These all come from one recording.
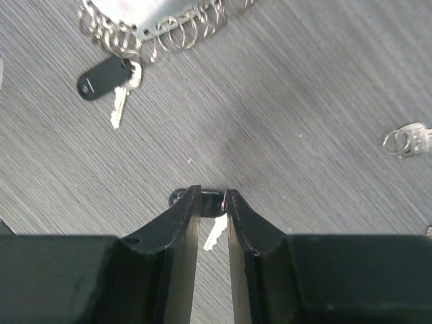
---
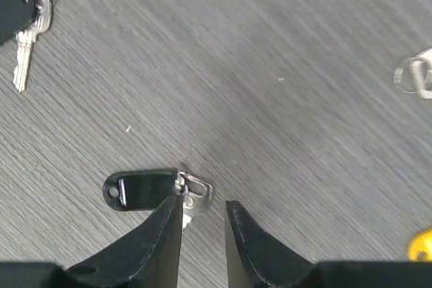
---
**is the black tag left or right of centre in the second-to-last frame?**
left

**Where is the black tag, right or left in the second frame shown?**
left

